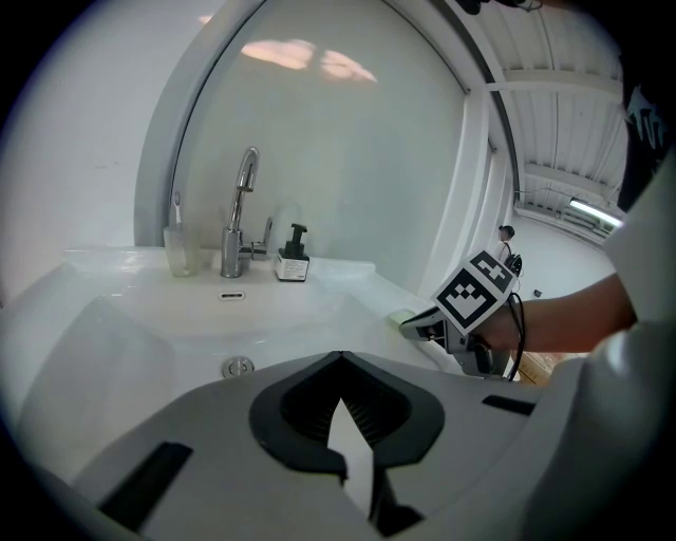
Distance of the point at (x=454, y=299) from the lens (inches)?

Around 6.4in.

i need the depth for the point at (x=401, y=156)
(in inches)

About 27.8in.

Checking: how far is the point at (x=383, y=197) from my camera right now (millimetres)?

It's 744mm away.

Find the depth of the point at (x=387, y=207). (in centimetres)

Its depth is about 78.0cm.

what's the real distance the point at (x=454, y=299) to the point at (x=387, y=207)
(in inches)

Straight line: 28.6in.

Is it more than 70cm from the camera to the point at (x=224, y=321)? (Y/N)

N

